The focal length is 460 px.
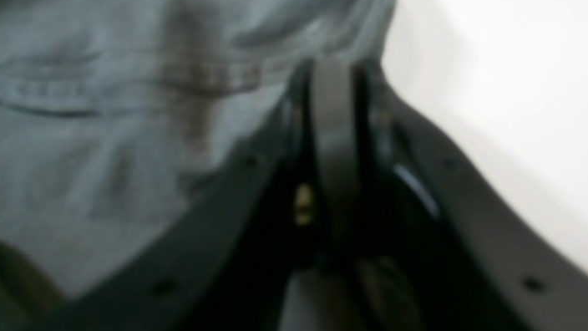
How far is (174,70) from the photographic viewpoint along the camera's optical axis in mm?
133

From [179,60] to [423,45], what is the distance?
68 millimetres

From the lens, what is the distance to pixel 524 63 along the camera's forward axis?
0.354ft

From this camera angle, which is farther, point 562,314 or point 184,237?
point 184,237

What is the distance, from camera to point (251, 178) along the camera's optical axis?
83 mm

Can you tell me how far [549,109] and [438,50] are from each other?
1.23 inches

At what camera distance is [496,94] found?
0.11 m

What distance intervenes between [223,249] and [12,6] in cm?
13.5

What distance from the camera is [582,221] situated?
0.10 m

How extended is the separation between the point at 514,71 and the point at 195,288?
9.2cm

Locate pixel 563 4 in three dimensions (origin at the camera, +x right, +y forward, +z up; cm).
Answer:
(6.9, 10.7, 4.1)

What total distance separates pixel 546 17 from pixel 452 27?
24mm

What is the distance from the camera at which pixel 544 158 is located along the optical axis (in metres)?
0.10

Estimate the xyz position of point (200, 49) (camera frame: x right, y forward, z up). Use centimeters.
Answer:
(-2.6, 13.3, 3.3)

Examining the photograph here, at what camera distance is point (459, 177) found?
76mm

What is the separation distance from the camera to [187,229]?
0.07 meters

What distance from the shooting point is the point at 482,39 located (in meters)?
0.11

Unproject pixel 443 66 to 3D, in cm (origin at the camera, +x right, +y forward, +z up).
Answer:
(3.9, 11.4, 2.6)

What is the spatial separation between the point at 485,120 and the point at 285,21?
0.06 metres
